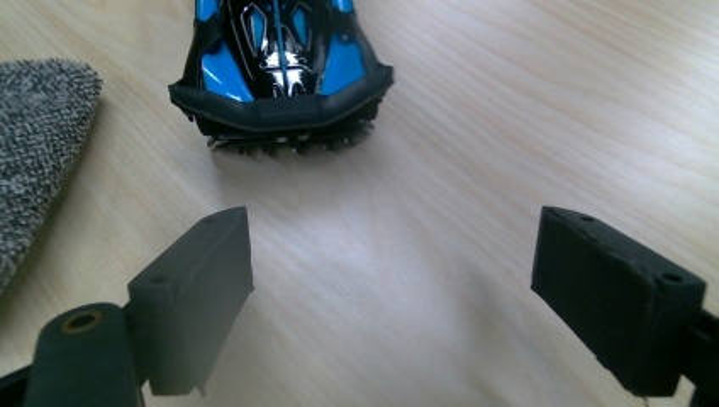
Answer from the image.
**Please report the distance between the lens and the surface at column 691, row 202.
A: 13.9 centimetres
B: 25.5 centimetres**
A

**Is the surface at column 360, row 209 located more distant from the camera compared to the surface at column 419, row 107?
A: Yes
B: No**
B

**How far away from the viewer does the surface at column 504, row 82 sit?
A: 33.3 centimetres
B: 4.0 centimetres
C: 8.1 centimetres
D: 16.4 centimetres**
D

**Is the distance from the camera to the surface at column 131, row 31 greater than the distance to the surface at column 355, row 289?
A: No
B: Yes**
B

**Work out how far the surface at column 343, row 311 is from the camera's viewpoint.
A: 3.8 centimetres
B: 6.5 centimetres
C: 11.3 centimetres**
C

